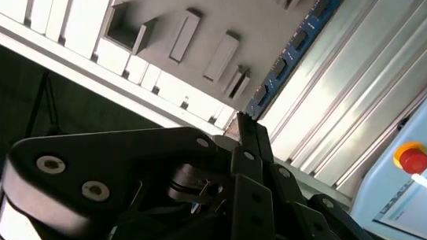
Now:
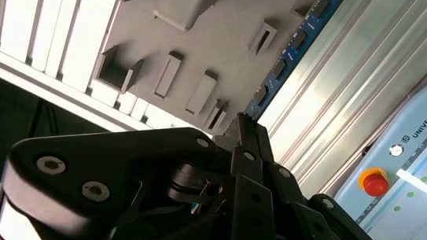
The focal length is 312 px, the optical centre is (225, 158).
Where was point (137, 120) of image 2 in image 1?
[148, 90]
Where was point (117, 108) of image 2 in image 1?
[126, 77]
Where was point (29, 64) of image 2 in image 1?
[28, 25]
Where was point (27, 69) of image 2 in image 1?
[25, 32]
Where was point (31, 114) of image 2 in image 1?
[30, 104]
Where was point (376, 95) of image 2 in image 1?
[416, 60]
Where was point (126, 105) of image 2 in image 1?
[136, 74]
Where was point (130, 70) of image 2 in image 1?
[143, 27]
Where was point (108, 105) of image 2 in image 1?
[115, 73]
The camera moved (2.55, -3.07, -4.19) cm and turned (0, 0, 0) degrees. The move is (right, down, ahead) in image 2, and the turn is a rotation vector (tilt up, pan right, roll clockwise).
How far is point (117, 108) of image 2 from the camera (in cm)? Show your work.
In image 1: (126, 77)
Lens distortion: small
Without the rotation = (126, 77) rotated by (0, 0, 0) degrees = (126, 77)
Shift in y = 77 − 108 = -31 px
Pixels from centre = 77 − 158 = -81 px
Depth = (focal length × move down − pixels from centre × move ahead) ÷ shift = (312 × (-3.07) − (-81) × (-4.19)) ÷ (-31) = (-957.84 − 339.39) ÷ (-31) = -1297.23 ÷ (-31) = 41.8 cm
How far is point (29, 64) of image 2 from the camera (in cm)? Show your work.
In image 1: (28, 25)
Lens distortion: small
Without the rotation = (28, 25) rotated by (0, 0, 0) degrees = (28, 25)
Shift in y = 25 − 64 = -39 px
Pixels from centre = 25 − 158 = -133 px
Depth = (focal length × move down − pixels from centre × move ahead) ÷ shift = (312 × (-3.07) − (-133) × (-4.19)) ÷ (-39) = (-957.84 − 557.27) ÷ (-39) = -1515.11 ÷ (-39) = 38.8 cm
